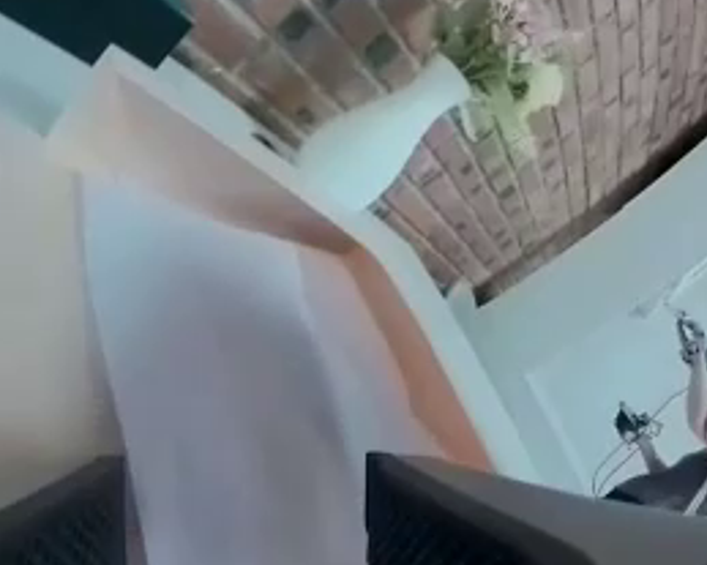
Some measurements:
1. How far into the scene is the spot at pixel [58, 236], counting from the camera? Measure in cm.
13.0 cm
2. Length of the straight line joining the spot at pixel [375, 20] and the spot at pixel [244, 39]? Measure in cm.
16.7 cm
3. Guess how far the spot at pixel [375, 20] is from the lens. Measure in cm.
46.0 cm
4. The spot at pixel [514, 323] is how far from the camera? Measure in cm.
129.7 cm
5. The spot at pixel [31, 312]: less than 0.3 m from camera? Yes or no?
Yes
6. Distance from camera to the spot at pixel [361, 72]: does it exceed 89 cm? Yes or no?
No
